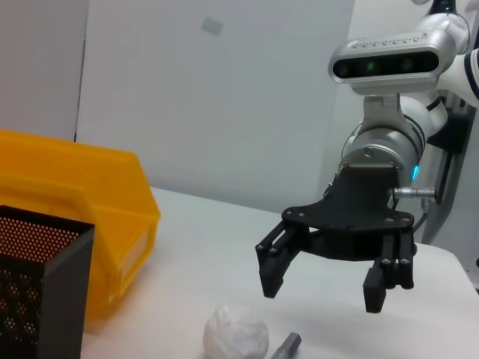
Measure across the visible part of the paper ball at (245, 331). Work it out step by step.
Actual size ≈ 5.0 cm
Edges: (204, 331), (268, 331)
Apparent size = 268 − 204 = 64 px
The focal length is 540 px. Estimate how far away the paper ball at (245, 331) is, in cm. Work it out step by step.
Depth = focal length × actual size ÷ apparent size = 540 × 5.0 ÷ 64 = 42.2 cm
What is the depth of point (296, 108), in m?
0.826
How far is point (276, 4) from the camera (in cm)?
80.1
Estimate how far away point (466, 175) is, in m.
1.912
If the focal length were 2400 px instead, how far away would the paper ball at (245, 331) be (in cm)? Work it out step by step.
Depth = focal length × actual size ÷ apparent size = 2400 × 5.0 ÷ 64 = 187.5 cm
